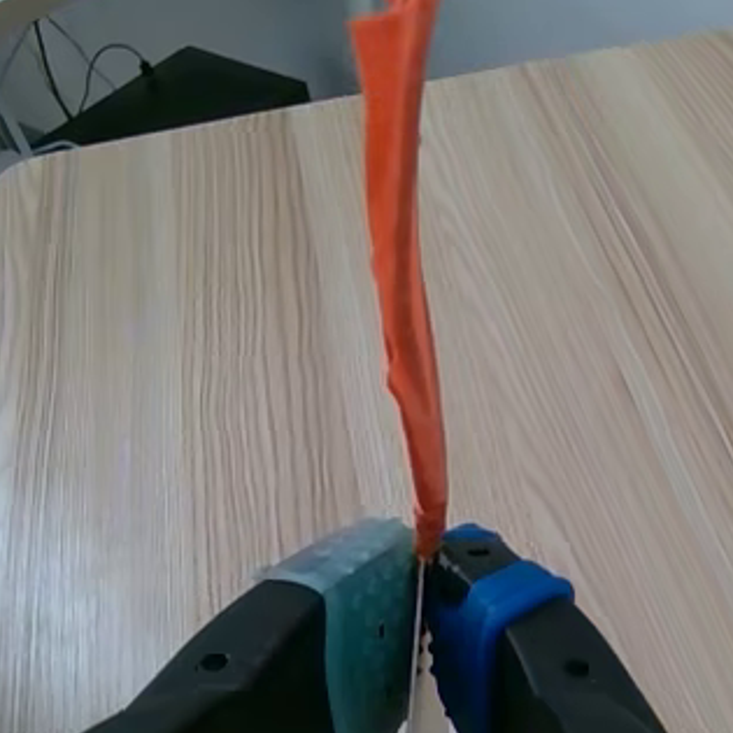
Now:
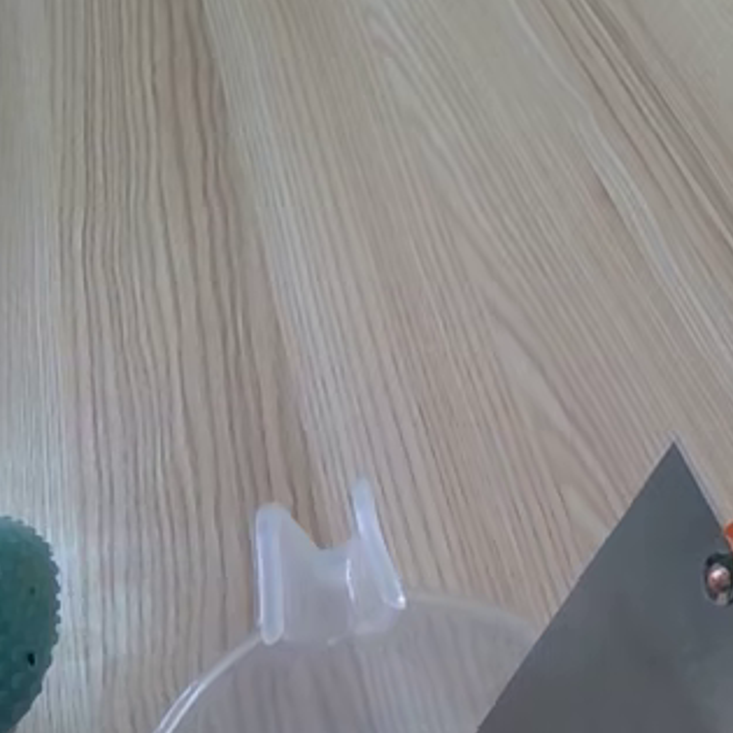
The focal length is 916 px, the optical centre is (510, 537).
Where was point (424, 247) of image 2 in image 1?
[475, 419]
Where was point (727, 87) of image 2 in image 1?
[728, 295]
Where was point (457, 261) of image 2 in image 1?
[501, 433]
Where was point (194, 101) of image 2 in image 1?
[293, 276]
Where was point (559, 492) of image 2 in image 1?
hidden
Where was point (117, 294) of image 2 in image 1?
[228, 441]
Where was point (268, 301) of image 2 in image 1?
[349, 456]
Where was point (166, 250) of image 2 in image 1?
[268, 406]
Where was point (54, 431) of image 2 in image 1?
[176, 554]
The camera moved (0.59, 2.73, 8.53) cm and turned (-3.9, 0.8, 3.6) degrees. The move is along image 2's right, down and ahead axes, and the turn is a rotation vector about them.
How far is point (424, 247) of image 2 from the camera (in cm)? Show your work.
Same point in image 1: (475, 419)
Lens distortion: small
With the camera's turn undone = (475, 419) rotated by (3.9, -0.8, -3.6) degrees = (452, 358)
Shift in y = 358 − 247 = 111 px
Pixels from centre = 358 − 537 = -179 px
Depth = (focal length × move down − pixels from centre × move ahead) / shift = (916 × 2.73 − (-179) × 8.53) / 111 = (2500.68 − (-1526.87)) / 111 = 4027.55 / 111 = 36.3 cm
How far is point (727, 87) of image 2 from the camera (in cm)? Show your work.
Same point in image 1: (728, 295)
Lens distortion: small
With the camera's turn undone = (728, 295) rotated by (3.9, -0.8, -3.6) degrees = (701, 215)
Shift in y = 215 − 87 = 128 px
Pixels from centre = 215 − 537 = -322 px
Depth = (focal length × move down − pixels from centre × move ahead) / shift = (916 × 2.73 − (-322) × 8.53) / 128 = (2500.68 − (-2746.66)) / 128 = 5247.34 / 128 = 41.0 cm
